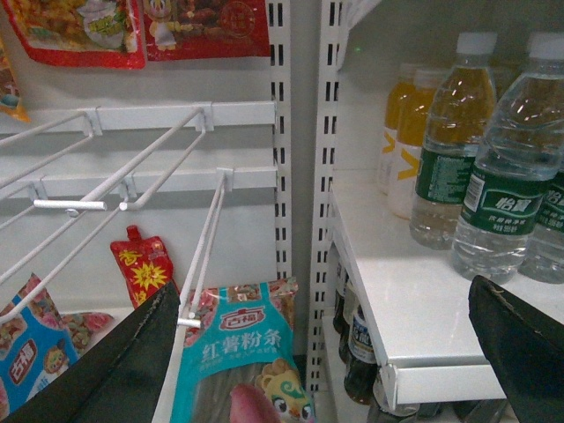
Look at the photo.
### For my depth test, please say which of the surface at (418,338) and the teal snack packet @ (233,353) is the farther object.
the teal snack packet @ (233,353)

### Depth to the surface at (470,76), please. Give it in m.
0.335 m

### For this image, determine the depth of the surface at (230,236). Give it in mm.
629 mm

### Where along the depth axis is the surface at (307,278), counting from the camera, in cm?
71.7 cm

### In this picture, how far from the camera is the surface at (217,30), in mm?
409 mm

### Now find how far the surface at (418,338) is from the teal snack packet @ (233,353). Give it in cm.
32.3 cm

